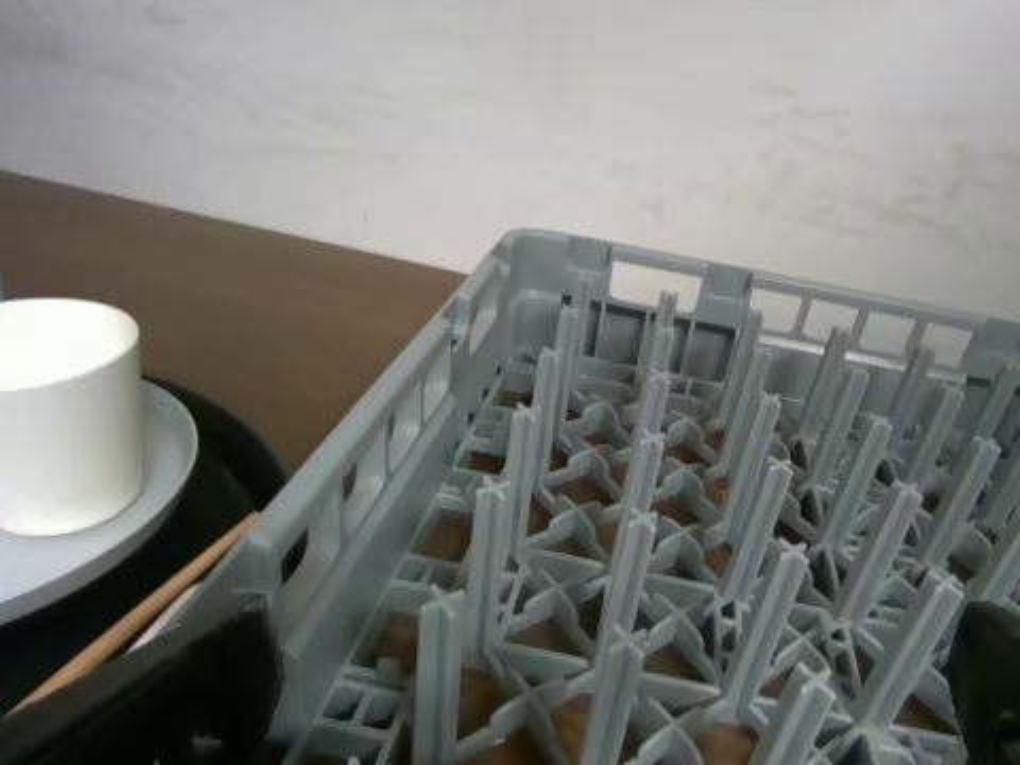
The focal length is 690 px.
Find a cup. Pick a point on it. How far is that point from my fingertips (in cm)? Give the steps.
Where the fingertips would meet: pixel (604, 634), depth ≈ 9.5 cm
Cup: pixel (39, 415), depth ≈ 25.3 cm
Forward = object depth - fingertip depth = 25.3 - 9.5 = 15.8 cm
Right of the fingertips ≈ -21.0 cm
Down from the fingertips ≈ -2.2 cm
Distance = sqrt(forward^2 + right^2 + down^2) = sqrt(15.8^2 + (-21.0)^2 + (-2.2)^2) = 26.4 cm
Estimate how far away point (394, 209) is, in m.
0.63
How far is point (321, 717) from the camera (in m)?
0.24
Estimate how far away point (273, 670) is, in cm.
9.6
